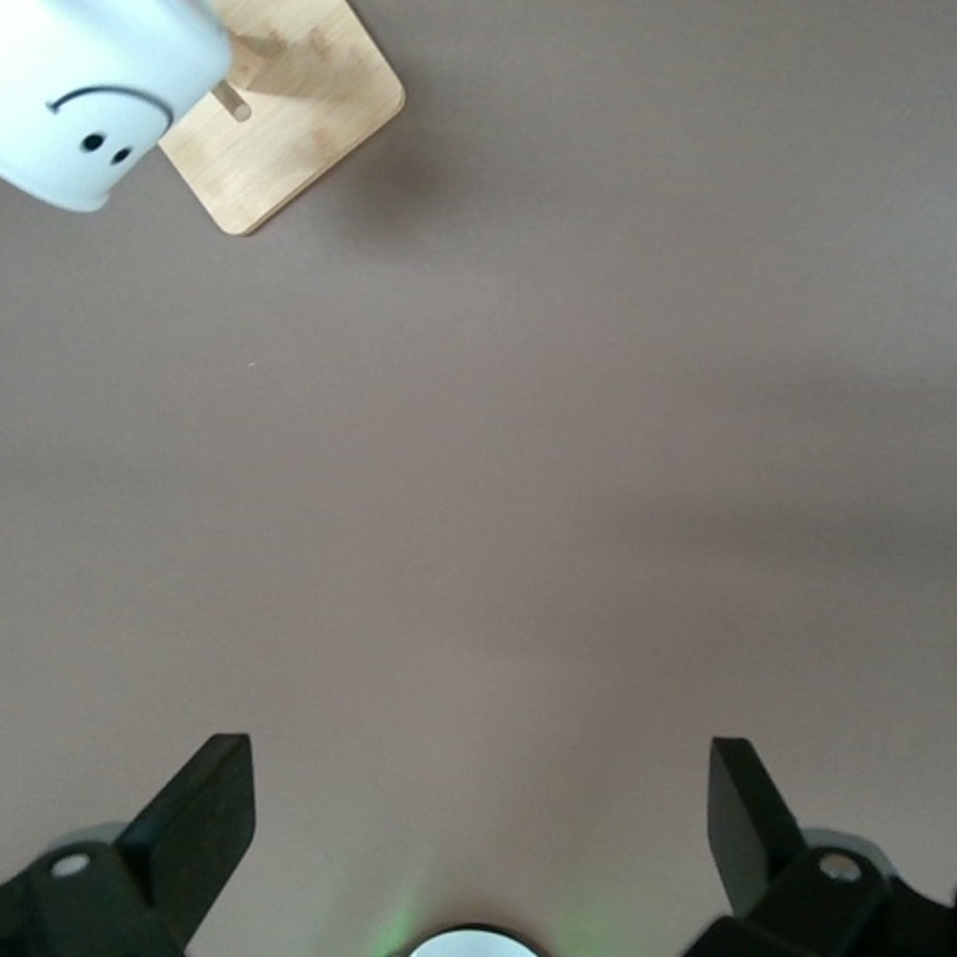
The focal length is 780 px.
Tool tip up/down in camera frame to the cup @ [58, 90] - Up
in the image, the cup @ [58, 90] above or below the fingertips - Above
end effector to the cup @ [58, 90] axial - 11.5 cm
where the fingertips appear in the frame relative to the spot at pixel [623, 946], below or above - Above
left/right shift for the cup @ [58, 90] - 15.2 cm left
